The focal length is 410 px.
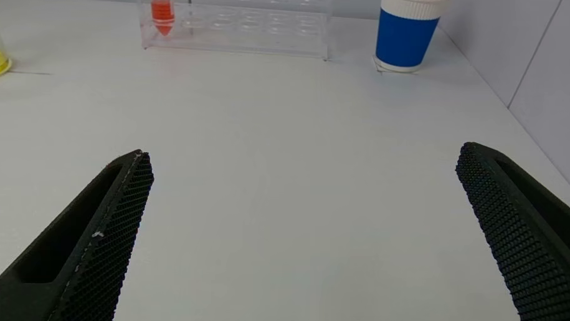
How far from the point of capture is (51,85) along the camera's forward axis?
42.6 centimetres

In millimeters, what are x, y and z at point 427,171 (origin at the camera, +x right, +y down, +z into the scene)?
(123, 10, 356)

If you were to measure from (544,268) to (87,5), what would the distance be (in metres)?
0.704

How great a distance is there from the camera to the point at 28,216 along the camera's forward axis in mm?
277

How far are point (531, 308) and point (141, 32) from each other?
1.708ft

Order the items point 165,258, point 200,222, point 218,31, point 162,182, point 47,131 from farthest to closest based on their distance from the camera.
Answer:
point 218,31, point 47,131, point 162,182, point 200,222, point 165,258

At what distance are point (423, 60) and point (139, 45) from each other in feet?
1.226

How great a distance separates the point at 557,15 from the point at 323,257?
329 mm

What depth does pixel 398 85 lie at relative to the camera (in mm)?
486

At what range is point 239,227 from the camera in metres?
0.285

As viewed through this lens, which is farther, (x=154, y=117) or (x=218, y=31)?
(x=218, y=31)

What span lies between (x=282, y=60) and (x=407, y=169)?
23.4 centimetres

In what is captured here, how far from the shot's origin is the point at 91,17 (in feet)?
1.942

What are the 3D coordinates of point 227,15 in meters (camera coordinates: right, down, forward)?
(-0.085, -0.213, 0.605)

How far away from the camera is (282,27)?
568mm

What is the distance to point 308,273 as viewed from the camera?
0.258 metres

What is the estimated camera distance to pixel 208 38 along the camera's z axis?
526 mm

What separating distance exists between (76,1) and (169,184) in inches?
19.15

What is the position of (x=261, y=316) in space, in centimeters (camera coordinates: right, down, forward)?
(-1.4, 9.1, 23.1)

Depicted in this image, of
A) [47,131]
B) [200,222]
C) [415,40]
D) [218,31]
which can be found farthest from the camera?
[218,31]

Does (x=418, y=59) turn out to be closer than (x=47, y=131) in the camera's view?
No

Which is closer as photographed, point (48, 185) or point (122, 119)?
point (48, 185)

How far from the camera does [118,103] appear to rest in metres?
0.406
